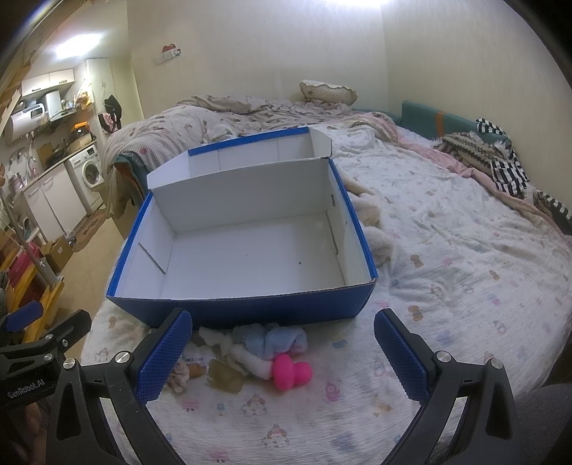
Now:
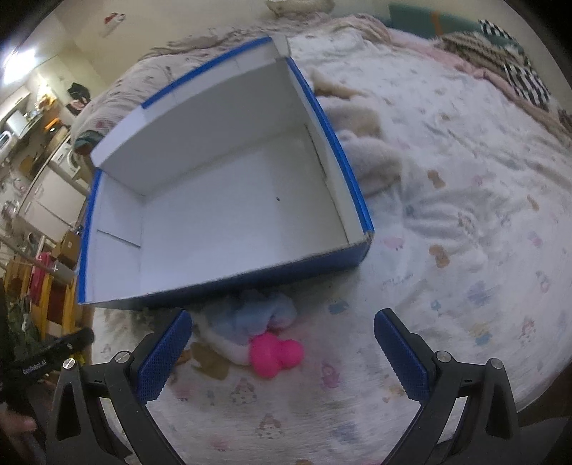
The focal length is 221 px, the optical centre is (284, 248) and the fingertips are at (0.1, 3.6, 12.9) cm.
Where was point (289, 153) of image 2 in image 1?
[311, 230]
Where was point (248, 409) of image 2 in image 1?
[258, 420]
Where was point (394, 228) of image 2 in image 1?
[382, 294]
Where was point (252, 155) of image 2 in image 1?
[277, 225]
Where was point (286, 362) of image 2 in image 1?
[298, 379]
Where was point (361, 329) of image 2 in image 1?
[356, 359]
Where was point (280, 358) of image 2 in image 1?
[294, 376]
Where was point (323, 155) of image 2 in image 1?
[339, 233]
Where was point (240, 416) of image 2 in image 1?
[247, 427]
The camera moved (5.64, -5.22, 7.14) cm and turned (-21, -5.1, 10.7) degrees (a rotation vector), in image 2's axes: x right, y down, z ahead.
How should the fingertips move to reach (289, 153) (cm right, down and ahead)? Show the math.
Match in image 1: (311, 230)
Lens distortion: small
Corrected for the turn = (311, 230) rotated by (21, 5.1, -10.7) degrees = (323, 134)
Shift in x = 323 − 289 = 34 px
Pixels from centre = 323 − 284 = 39 px
Depth = (focal length × move right − pixels from centre × move ahead) / shift = (221 × 5.64 − 39 × 7.14) / 34 = (1246.44 − 278.46) / 34 = 967.98 / 34 = 28.5 cm
Right of the camera ≈ 0.7 cm
Down from the camera ≈ -13.1 cm
From the fingertips = (right, down, depth) − fingertips = (0.7, -13.1, 28.5) − (0.1, 3.6, 12.9) = (0.6, -16.7, 15.6) cm
Between the fingers? no
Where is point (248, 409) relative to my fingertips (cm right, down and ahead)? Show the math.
Match in image 1: (258, 420)
Lens distortion: noticeable, but triangulation still works here
Corrected for the turn = (258, 420) rotated by (21, 5.1, -10.7) degrees = (301, 315)
Shift in y = 315 − 409 = -94 px
Pixels from centre = 315 − 248 = 67 px
Depth = (focal length × move down − pixels from centre × move ahead) / shift = (221 × (-5.22) − 67 × 7.14) / (-94) = (-1153.62 − 478.38) / (-94) = -1632 / (-94) = 17.4 cm
Right of the camera ≈ -3.5 cm
Down from the camera ≈ 16.0 cm
From the fingertips = (right, down, depth) − fingertips = (-3.5, 16.0, 17.4) − (0.1, 3.6, 12.9) = (-3.6, 12.4, 4.5) cm
Between the fingers? no
